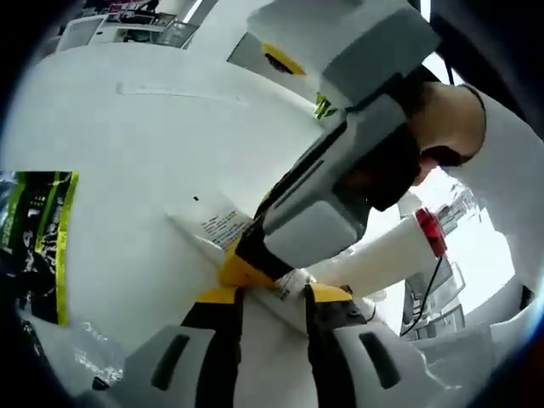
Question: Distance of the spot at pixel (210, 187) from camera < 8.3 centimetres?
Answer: no

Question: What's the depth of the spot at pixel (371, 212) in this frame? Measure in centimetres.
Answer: 43.1 centimetres

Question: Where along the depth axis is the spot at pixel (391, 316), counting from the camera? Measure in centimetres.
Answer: 21.2 centimetres

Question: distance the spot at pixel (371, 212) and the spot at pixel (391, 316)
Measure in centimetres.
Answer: 28.3 centimetres

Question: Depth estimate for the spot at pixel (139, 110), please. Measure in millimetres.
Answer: 160 millimetres

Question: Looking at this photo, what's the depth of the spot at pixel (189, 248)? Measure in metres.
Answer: 0.117 metres

